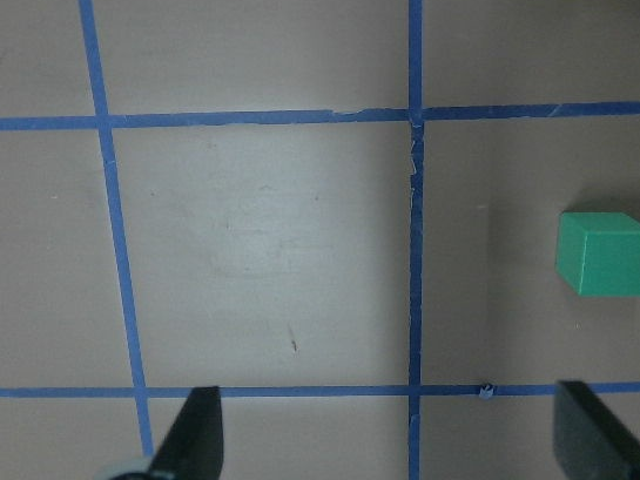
### Tell me how far into the scene the green block at pixel (604, 252) sits, measured from the camera. Answer in mm. No need to be exact.
383 mm

### What lateral correction lines the TCP up with the green block at pixel (604, 252) (mm)? No need to be exact.
right 170 mm

